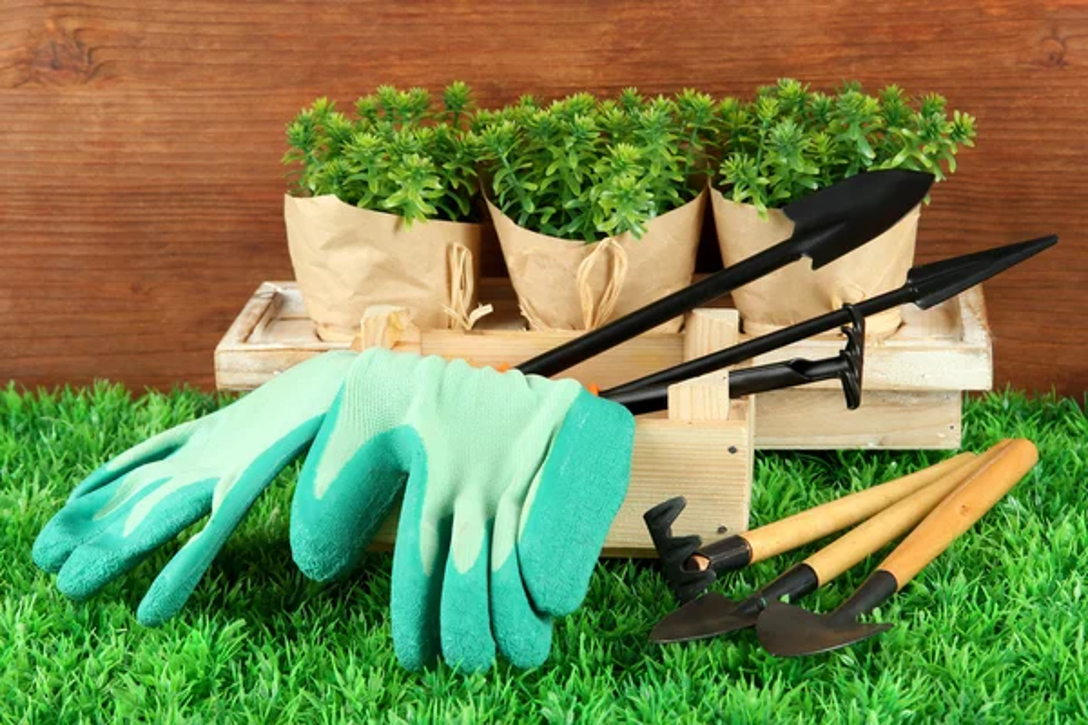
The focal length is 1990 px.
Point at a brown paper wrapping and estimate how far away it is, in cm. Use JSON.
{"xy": [599, 269], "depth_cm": 93.9}
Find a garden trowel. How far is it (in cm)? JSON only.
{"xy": [913, 290], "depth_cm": 86.4}
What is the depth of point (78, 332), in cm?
113.3
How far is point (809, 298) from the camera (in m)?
0.954
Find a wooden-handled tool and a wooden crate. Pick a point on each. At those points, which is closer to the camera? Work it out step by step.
Wooden-handled tool: at (813, 568), depth ≈ 83.3 cm
Wooden crate: at (782, 421), depth ≈ 98.7 cm
Depths: 83.3 < 98.7
Closer to the camera: wooden-handled tool
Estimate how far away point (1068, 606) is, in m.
0.835
